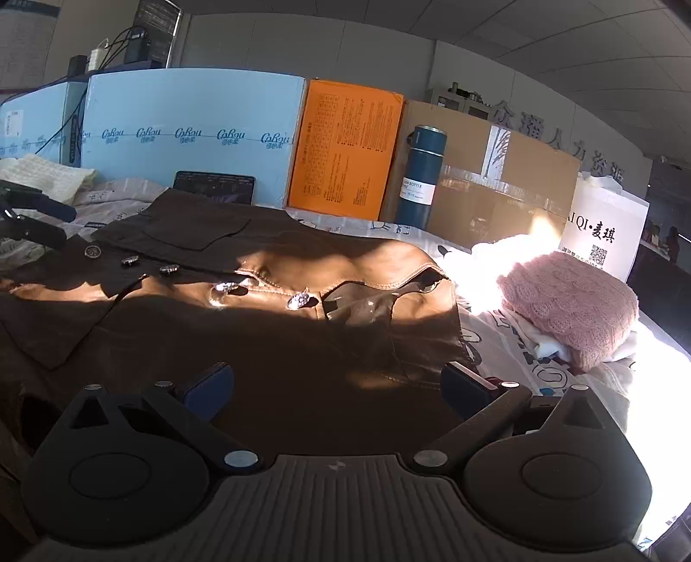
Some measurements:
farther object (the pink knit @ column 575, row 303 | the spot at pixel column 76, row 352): the pink knit @ column 575, row 303
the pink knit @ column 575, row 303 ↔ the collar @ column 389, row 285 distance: 21.5 centimetres
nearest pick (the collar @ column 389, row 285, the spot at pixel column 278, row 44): the collar @ column 389, row 285
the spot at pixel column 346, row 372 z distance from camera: 21.6 centimetres
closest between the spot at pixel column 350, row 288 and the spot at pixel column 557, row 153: the spot at pixel column 350, row 288
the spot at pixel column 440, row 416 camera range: 18.4 centimetres
